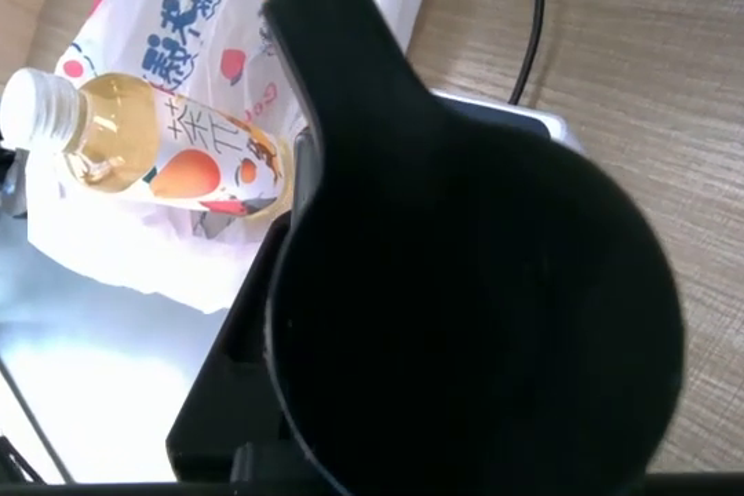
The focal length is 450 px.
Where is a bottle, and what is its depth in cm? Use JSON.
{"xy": [153, 149], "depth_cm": 25.5}
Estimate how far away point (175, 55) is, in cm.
35.7
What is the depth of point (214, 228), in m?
0.384
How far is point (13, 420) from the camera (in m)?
2.010
